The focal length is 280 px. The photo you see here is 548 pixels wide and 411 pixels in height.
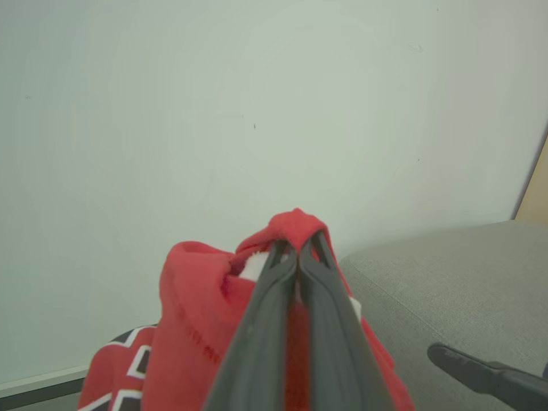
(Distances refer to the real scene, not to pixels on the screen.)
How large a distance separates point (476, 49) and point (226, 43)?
0.751m

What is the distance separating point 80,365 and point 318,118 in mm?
747

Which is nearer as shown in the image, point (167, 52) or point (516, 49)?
point (167, 52)

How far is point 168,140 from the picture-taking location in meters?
0.526

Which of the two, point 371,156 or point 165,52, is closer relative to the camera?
point 165,52

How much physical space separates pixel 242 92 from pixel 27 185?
39.7 cm

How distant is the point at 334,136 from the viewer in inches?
26.46

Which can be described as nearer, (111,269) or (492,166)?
(111,269)

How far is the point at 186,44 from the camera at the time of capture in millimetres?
488

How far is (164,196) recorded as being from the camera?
1.823 ft

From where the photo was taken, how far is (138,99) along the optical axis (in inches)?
19.16

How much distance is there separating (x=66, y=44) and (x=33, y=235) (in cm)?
31.2

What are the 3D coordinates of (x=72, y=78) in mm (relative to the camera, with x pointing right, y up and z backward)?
(-308, 195, -442)

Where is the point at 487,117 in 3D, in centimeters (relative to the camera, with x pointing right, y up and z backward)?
(74.6, 31.1, -90.4)

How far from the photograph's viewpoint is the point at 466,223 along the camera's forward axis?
1.070m

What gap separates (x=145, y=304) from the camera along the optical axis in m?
0.609

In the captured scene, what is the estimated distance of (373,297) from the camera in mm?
543

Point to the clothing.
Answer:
(198, 309)
